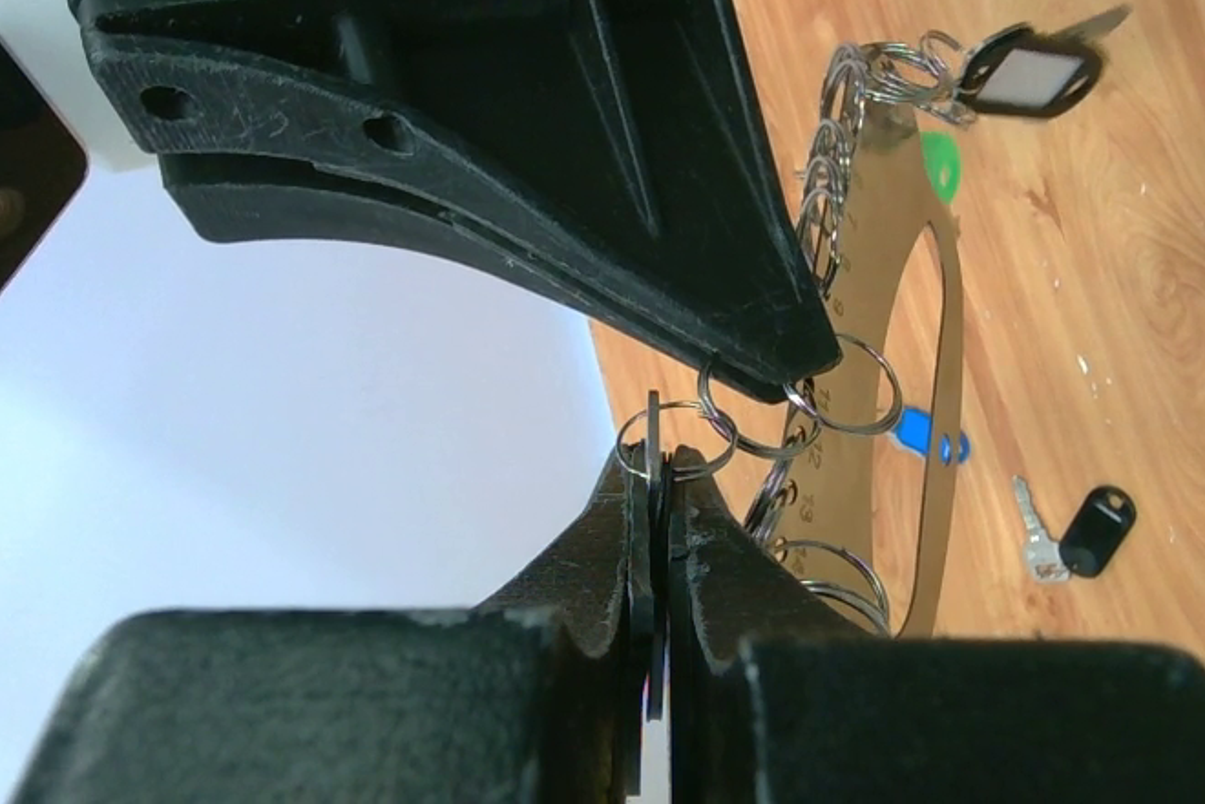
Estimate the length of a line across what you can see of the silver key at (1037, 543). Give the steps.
Physical span ≈ 5.0 cm
Opposite edges: (1013, 482), (1053, 582)
Span in pixels = √((1053 − 1013)² + (582 − 482)²) = 108 px
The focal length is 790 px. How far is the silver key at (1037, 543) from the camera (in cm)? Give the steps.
Depth = focal length × physical span ÷ span in pixels = 790 × 5.0 ÷ 108 = 36.6 cm
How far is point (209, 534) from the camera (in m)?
0.632
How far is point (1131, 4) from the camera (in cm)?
30.9
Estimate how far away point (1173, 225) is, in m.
0.308
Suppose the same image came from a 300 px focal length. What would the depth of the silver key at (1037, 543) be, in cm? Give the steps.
Depth = focal length × physical span ÷ span in pixels = 300 × 5.0 ÷ 108 = 13.9 cm
